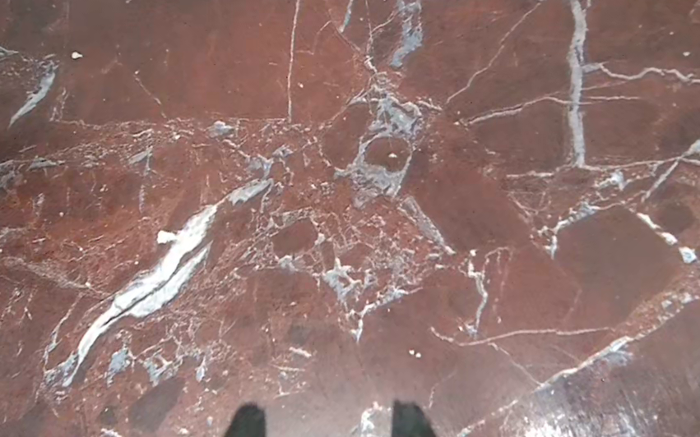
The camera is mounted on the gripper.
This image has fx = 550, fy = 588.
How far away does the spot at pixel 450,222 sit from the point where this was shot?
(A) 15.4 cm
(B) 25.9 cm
B
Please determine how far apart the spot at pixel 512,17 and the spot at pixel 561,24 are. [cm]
2.3 cm
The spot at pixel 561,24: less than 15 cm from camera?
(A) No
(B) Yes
A
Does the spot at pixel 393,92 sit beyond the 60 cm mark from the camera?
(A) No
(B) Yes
A
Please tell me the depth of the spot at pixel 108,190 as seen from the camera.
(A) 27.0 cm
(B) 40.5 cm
A
